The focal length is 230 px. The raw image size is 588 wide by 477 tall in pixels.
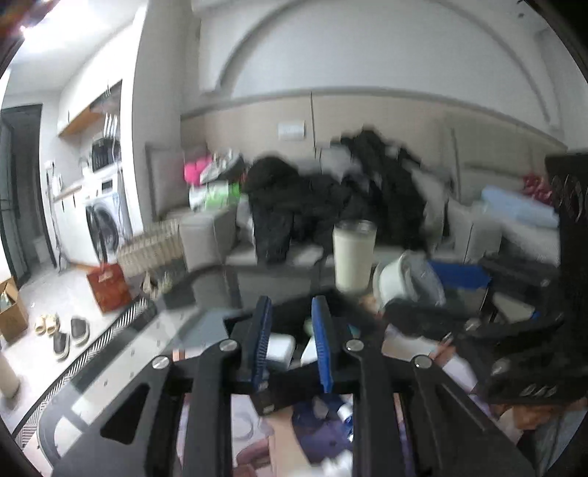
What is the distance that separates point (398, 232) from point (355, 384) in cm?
83.4

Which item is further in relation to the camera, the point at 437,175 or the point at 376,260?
the point at 437,175

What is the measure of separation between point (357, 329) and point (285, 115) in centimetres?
141.7

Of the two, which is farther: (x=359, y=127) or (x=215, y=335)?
(x=359, y=127)

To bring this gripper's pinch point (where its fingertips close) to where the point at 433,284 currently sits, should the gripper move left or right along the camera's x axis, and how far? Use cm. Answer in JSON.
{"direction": "right", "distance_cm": 9.5}

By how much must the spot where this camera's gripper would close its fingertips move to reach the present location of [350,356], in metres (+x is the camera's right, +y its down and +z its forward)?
(0.022, 0.009, -0.053)

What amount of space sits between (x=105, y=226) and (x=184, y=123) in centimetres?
97.4

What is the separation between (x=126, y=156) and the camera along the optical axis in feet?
3.404

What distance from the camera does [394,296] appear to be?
0.383 feet

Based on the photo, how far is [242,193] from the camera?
46.93 inches

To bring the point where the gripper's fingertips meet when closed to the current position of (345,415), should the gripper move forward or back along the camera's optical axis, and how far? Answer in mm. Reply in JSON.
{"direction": "forward", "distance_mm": 64}

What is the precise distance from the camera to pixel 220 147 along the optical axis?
1454 mm

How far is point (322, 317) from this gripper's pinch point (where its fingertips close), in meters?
0.031

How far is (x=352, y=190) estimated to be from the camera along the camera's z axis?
0.906 meters

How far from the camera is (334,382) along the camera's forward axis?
0.068 meters

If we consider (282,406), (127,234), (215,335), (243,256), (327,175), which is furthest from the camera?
(127,234)

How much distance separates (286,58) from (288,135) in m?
0.619

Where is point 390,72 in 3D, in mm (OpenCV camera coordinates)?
(655, -1151, 1078)

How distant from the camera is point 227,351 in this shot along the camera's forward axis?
0.249 ft

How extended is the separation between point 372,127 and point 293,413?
4.845ft

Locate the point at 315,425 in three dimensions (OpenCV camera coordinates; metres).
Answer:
(0.026, 0.200, 0.188)

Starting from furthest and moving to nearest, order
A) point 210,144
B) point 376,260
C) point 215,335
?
point 210,144, point 376,260, point 215,335

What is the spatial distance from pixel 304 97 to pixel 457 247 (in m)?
1.253

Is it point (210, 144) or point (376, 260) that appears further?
point (210, 144)

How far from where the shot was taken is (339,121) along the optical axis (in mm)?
1263

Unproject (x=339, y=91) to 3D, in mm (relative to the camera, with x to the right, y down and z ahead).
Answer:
(304, -992, 1202)

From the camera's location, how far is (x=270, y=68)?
1.222 m
